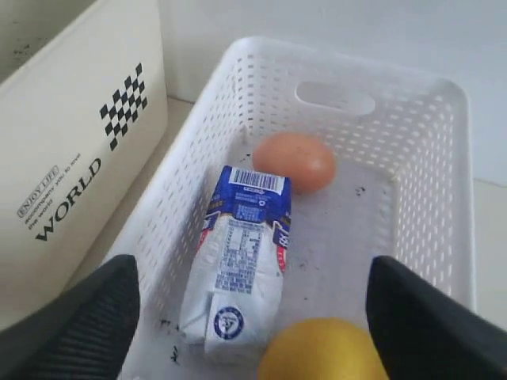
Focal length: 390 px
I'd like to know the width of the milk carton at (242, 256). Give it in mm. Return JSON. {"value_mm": 47}
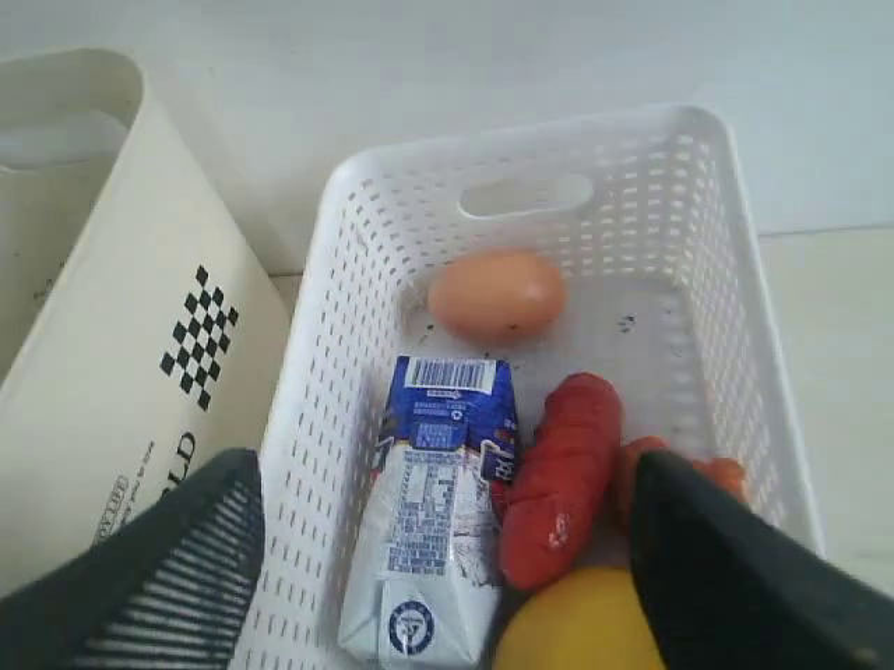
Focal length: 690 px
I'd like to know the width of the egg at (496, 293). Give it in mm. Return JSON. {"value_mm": 39}
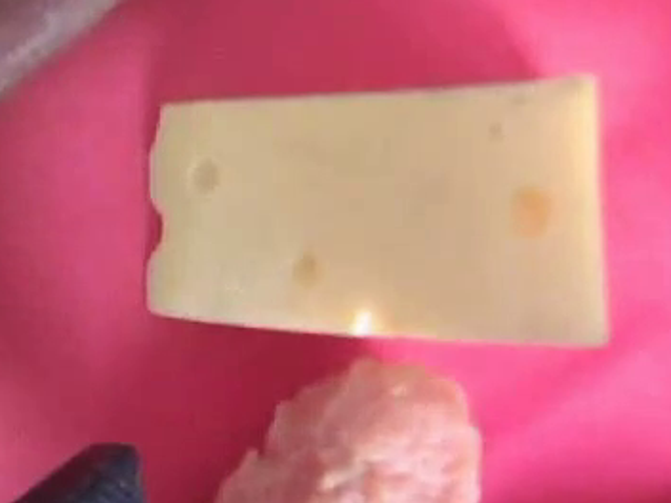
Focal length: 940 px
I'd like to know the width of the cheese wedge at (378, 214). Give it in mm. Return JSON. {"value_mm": 31}
